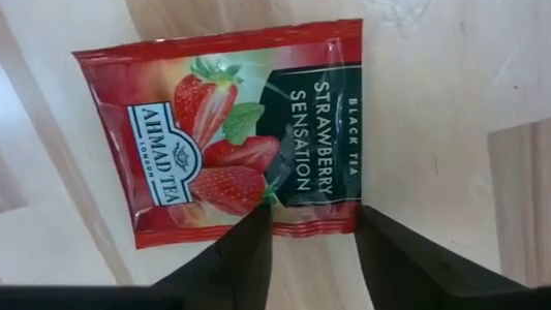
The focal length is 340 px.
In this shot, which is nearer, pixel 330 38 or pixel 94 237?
pixel 330 38

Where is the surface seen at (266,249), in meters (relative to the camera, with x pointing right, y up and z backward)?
(-0.002, -0.025, -0.089)

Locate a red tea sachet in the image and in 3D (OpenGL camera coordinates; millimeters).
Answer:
(230, 140), at (-11, 4, -81)

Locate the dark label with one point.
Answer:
(307, 151)

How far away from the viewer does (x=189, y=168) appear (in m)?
0.083

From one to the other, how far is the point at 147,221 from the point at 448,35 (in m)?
0.088

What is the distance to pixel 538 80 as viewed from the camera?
0.080m

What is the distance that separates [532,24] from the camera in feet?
0.250

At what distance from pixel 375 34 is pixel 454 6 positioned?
19 mm

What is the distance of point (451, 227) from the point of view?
0.310 feet

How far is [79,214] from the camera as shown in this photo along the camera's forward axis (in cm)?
10.1

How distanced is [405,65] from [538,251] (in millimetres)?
69

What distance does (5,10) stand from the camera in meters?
0.083

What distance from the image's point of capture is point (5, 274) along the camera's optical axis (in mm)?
110

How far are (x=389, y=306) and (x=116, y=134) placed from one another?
0.255 ft

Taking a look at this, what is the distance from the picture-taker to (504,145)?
0.281 ft

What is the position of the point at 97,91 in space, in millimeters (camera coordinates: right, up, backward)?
(-41, 14, -77)

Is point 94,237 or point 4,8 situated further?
point 94,237
